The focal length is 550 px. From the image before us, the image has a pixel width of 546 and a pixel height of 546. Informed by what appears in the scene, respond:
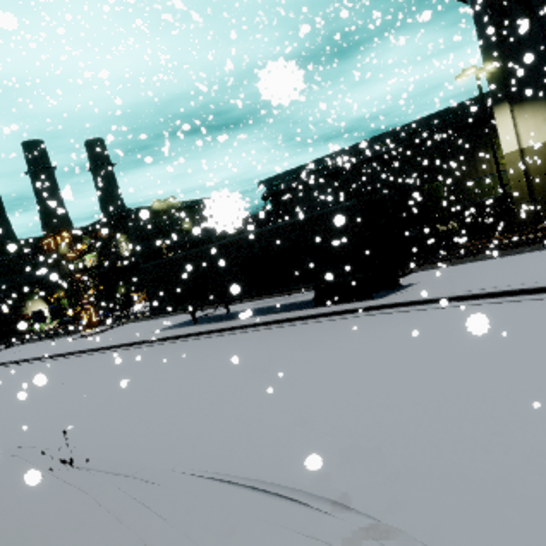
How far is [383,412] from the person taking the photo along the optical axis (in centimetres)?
839

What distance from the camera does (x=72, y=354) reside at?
31.6m

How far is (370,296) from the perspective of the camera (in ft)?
67.2

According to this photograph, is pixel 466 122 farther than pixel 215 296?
Yes

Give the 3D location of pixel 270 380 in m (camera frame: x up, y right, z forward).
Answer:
(-2.55, -0.04, 12.72)

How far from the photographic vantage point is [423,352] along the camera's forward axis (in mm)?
11438

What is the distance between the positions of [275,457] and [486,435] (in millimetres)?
2929

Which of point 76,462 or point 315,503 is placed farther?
point 76,462

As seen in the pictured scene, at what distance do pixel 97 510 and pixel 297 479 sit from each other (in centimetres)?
257

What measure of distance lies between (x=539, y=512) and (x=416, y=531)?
1107mm

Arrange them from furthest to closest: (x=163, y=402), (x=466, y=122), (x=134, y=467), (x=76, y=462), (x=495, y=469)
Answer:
(x=466, y=122) → (x=163, y=402) → (x=76, y=462) → (x=134, y=467) → (x=495, y=469)

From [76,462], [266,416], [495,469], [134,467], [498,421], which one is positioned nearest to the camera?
[495,469]

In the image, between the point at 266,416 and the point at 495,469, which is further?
the point at 266,416

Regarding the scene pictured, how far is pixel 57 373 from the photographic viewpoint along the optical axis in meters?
25.4

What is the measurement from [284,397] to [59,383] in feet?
45.9

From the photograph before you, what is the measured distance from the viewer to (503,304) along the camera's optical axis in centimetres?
1411

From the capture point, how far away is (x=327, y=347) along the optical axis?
582 inches

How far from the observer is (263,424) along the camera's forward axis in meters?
9.46

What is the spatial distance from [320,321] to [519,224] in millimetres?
21394

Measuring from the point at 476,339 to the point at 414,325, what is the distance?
3.26 metres

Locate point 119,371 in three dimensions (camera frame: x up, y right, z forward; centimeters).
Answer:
(-377, -571, 2069)

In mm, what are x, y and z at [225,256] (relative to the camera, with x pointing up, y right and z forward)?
(646, -2102, 25169)

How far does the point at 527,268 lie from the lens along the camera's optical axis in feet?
57.1
